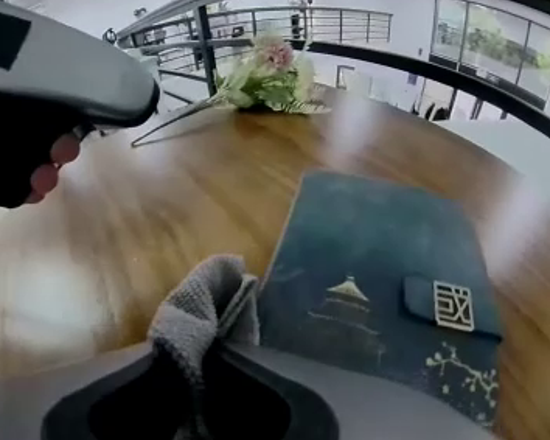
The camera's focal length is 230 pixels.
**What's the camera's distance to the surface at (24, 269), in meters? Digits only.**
0.133

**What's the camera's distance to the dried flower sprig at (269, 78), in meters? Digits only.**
0.340

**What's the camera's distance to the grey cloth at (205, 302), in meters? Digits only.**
0.095

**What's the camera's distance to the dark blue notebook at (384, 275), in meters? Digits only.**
0.139

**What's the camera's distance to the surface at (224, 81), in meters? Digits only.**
0.321

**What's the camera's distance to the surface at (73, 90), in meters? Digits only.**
0.053

